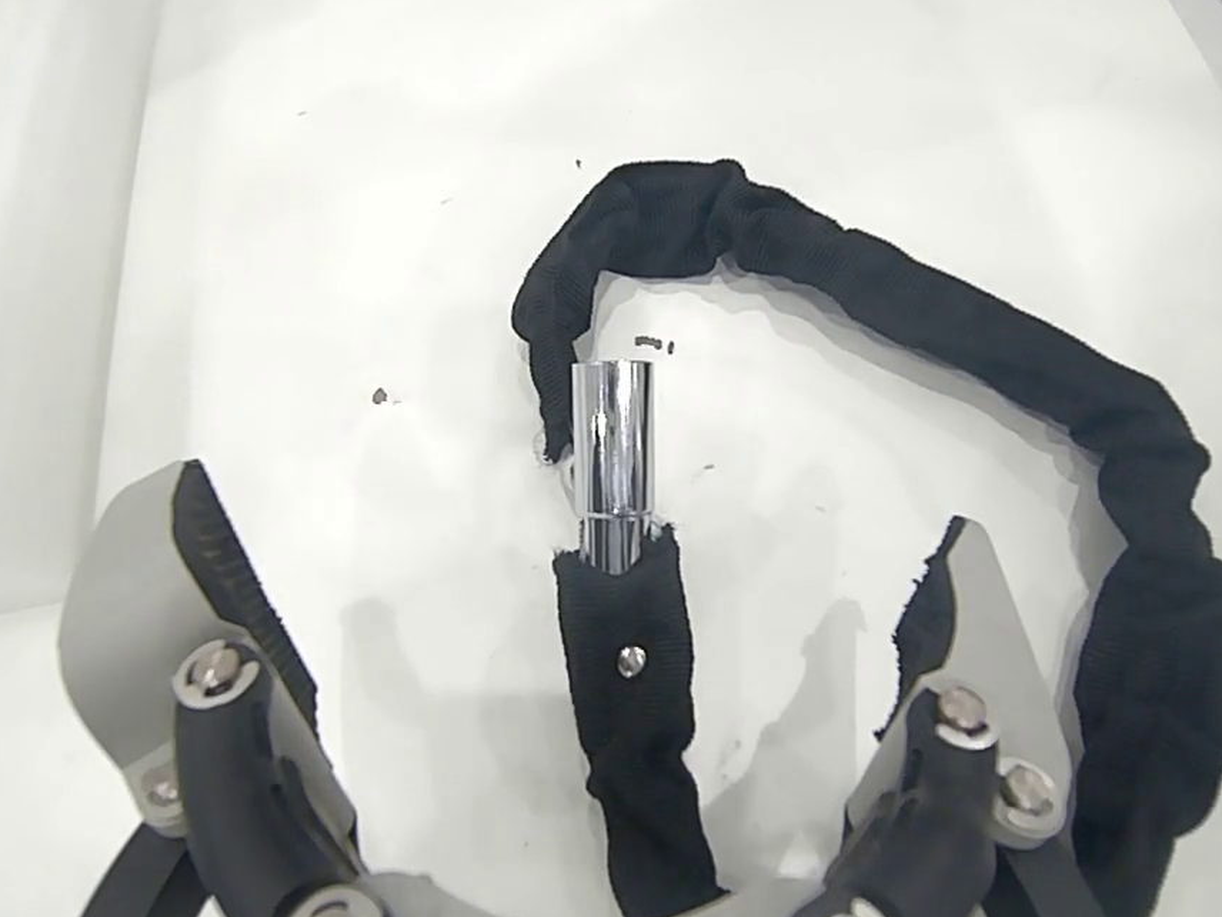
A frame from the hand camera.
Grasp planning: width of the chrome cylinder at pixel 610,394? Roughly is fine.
2 cm
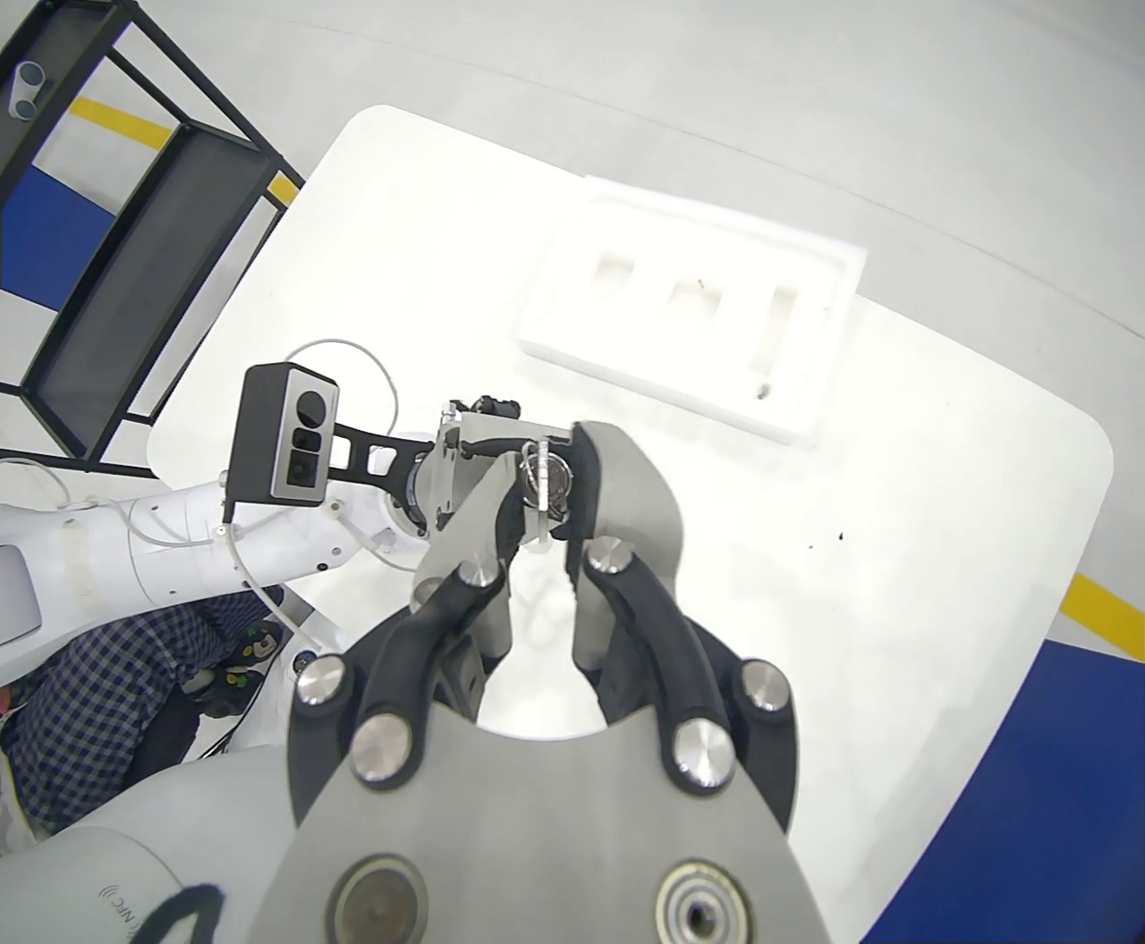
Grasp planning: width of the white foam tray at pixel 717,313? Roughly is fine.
21 cm
